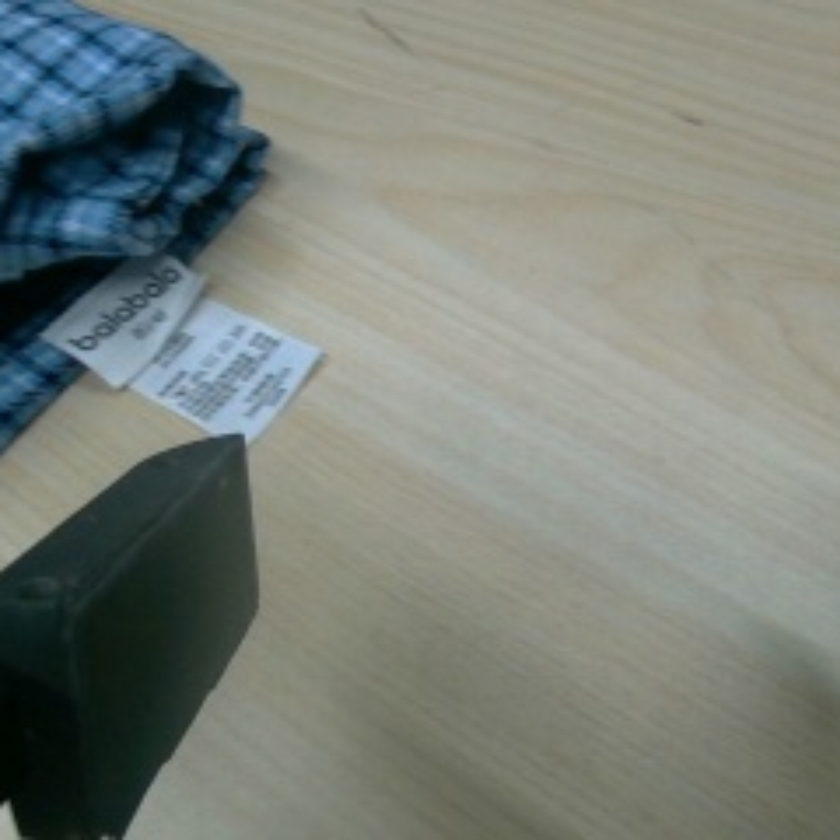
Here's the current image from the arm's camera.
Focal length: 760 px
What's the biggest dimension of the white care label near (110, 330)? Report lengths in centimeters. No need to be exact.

Roughly 3cm.

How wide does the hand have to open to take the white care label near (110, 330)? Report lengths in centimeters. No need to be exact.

About 2cm.

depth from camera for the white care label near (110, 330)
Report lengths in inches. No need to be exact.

Maybe 6in.

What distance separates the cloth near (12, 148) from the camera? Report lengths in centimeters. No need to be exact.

Approximately 13cm.

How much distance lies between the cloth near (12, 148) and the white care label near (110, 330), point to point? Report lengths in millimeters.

Roughly 36mm in a straight line.

